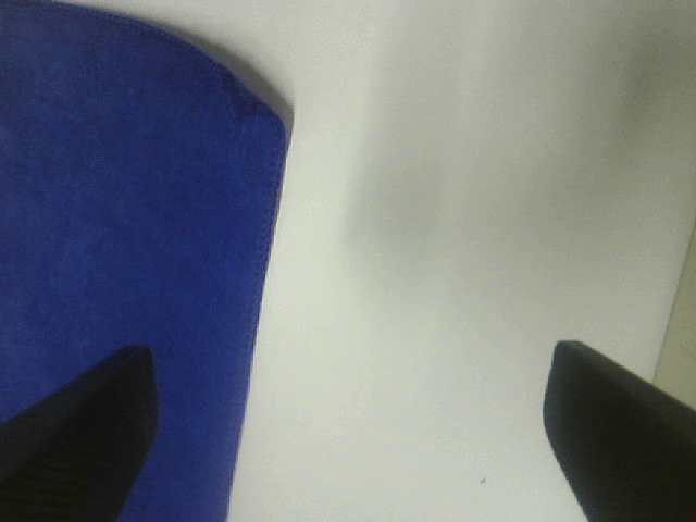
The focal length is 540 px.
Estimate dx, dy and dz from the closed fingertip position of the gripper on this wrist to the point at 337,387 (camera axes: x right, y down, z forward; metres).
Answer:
(-0.005, 0.029, 0.104)

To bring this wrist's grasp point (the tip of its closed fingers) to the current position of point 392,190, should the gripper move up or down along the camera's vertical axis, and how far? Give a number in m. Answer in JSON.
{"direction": "up", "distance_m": 0.051}

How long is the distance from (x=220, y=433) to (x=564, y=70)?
0.643 feet

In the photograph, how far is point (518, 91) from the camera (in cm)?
19.4

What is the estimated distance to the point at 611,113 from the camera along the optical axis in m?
0.191

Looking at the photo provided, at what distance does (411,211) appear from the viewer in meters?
0.207

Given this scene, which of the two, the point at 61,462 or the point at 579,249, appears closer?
the point at 61,462

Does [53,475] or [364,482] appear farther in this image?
[364,482]

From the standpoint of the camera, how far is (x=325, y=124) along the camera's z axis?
0.205 meters

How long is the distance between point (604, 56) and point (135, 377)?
177mm

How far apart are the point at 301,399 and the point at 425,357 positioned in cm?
5.5

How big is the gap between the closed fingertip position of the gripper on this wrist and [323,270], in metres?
0.098

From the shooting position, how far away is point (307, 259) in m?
0.216

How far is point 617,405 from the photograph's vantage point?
94mm

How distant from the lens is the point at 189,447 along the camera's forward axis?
23.5cm

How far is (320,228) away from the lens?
21.3 centimetres

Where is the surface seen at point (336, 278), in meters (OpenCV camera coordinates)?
(-0.005, 0.015, 0.216)

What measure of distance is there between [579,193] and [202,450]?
184mm

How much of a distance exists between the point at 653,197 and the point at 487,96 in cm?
6.8

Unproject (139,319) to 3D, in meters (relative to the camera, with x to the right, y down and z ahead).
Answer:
(-0.086, 0.032, 0.226)

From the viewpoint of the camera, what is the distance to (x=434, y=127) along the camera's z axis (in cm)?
20.0

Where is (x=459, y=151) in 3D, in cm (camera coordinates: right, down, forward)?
(4.1, -3.3, 20.0)

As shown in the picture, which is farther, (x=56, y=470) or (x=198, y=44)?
(x=198, y=44)

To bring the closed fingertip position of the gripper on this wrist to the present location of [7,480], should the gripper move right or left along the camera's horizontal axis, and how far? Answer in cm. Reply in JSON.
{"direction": "left", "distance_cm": 4.4}

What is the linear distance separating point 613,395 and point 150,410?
0.304 feet
